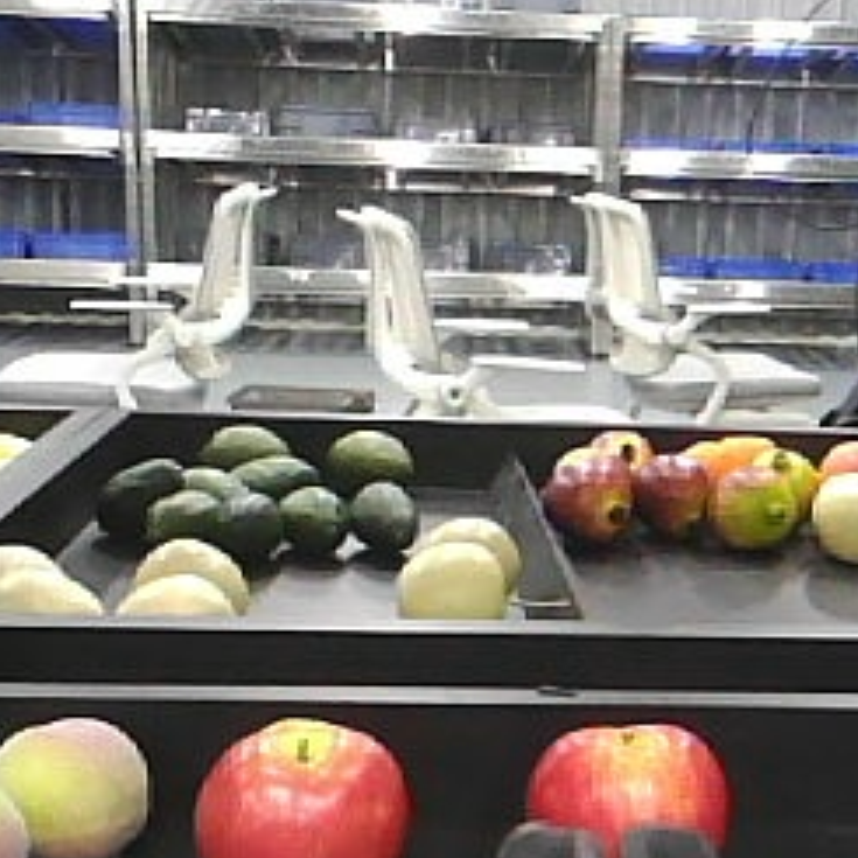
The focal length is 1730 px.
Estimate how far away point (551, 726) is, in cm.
91.2
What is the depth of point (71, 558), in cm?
136.7
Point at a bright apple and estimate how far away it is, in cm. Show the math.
Position in the image: (306, 803)
Edges: (197, 821), (407, 821)
Span in the image = 407 - 197 = 210 px
Actual span ≈ 9.4 cm
Distance from the camera = focal length · actual span / span in the image = 1730 · 9.4 / 210 = 77.4 cm
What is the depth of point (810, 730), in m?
0.925
